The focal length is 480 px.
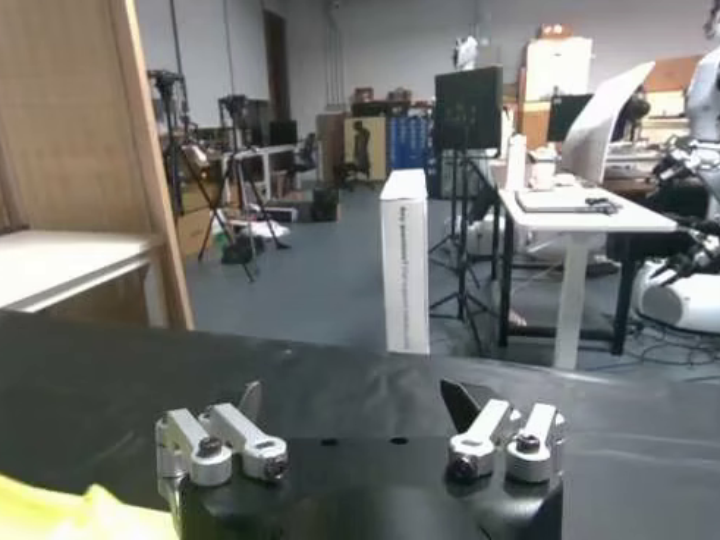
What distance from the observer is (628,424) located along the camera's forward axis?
46.4 cm

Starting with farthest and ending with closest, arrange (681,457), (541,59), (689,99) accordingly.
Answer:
(541,59)
(689,99)
(681,457)

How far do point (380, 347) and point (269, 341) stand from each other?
1.82m

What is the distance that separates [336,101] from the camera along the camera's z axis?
6910 millimetres

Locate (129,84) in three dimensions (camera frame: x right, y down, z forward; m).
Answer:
(-0.717, -0.576, 1.460)

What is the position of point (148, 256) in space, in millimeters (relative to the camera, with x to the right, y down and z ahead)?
(-594, -39, 1320)

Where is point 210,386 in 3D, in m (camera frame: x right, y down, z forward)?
(-0.173, 0.134, 0.544)

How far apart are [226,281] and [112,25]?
225.3 centimetres

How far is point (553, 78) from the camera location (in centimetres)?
617.9

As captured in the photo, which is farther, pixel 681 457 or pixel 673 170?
pixel 673 170

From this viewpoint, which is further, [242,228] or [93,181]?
[242,228]

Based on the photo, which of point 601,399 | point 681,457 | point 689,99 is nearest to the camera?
point 681,457

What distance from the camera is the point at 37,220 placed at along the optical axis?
1.66m

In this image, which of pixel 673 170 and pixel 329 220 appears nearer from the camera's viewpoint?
pixel 673 170

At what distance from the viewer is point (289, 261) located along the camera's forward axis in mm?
3918

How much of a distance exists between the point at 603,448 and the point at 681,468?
2.22 inches

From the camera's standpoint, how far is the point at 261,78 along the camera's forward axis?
6.94 m

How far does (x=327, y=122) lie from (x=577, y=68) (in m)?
3.17

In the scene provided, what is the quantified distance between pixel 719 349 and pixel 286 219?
4.01m

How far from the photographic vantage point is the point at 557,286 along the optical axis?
3114 millimetres

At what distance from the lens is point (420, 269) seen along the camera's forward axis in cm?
124.8

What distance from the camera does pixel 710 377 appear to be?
2.07 meters

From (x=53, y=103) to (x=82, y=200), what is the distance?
12.81 inches
